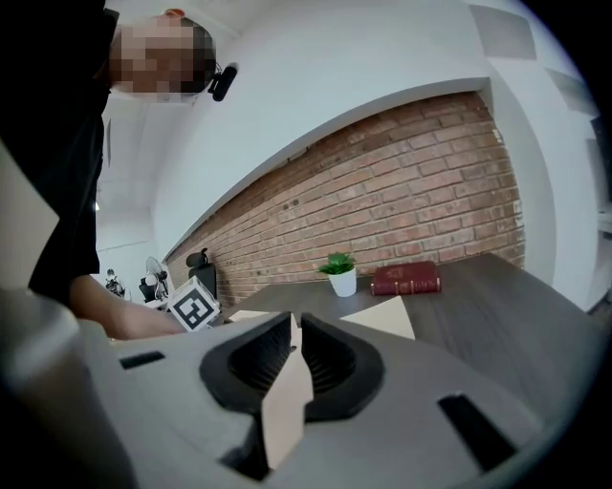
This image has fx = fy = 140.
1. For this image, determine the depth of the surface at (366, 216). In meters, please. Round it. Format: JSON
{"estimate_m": 0.59}
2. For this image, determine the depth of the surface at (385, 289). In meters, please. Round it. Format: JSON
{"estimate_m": 0.42}
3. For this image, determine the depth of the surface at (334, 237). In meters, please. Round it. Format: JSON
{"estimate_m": 0.69}
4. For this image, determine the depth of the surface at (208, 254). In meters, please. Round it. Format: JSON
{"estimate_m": 1.41}
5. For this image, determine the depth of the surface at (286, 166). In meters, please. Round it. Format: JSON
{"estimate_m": 0.74}
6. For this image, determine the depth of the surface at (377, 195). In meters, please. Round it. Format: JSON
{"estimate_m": 0.55}
